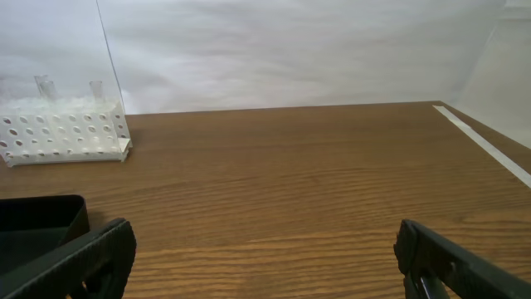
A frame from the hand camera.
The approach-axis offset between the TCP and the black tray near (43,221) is 161 mm.
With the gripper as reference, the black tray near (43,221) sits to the left.
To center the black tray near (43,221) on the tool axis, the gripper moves 262 mm to the left and 147 mm down.
